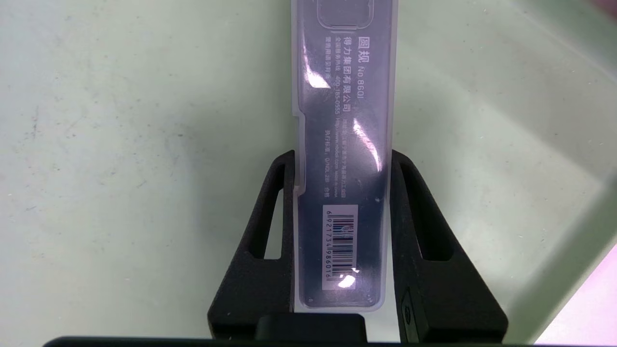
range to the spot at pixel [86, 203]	12.9 centimetres
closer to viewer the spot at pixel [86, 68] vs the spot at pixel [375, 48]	the spot at pixel [375, 48]
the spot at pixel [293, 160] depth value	10.9 centimetres
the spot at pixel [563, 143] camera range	12.7 centimetres
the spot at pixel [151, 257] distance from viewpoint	13.3 centimetres
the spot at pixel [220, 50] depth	11.9 centimetres
